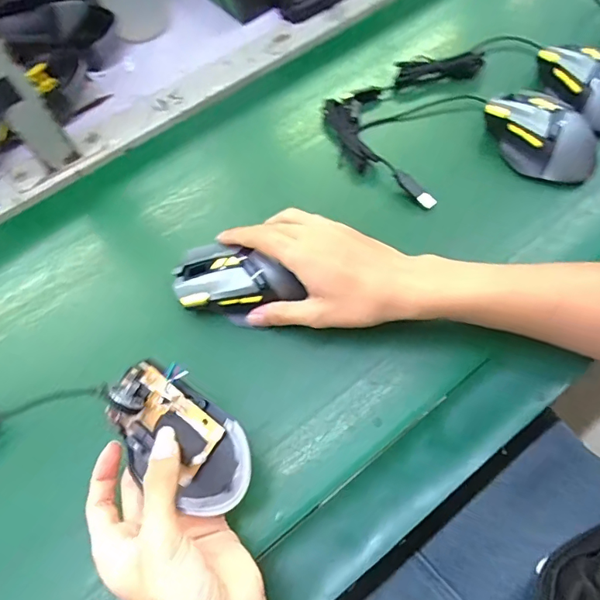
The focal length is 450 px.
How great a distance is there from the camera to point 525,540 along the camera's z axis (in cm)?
38.1

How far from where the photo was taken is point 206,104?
1.682 ft

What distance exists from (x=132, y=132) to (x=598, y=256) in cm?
47.6

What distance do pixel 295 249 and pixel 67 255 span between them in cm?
23.2

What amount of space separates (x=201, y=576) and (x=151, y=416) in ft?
0.334

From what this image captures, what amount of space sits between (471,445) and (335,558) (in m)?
0.127

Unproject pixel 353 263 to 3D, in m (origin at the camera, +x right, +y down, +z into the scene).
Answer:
(0.040, -0.028, 0.338)

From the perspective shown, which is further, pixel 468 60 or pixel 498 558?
pixel 468 60

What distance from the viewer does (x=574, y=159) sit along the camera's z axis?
0.420 metres

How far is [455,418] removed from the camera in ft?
1.137

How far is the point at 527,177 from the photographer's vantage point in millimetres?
432

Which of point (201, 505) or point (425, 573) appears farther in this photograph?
point (425, 573)

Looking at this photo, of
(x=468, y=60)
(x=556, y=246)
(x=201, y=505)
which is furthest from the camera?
(x=468, y=60)

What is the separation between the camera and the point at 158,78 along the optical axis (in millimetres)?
531

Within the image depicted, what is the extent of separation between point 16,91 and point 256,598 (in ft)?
1.443

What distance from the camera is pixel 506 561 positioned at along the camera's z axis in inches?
14.73

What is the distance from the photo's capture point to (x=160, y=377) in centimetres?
30.6

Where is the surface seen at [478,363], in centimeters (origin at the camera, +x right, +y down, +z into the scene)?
(14.2, 5.1, 35.9)

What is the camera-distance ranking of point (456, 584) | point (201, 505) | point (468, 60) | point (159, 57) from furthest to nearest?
point (159, 57) → point (468, 60) → point (456, 584) → point (201, 505)

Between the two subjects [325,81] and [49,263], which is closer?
[49,263]

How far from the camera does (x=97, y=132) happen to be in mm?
490

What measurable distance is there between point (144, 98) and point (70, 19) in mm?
110

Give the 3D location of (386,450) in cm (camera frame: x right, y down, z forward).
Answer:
(6.5, 11.3, 33.8)
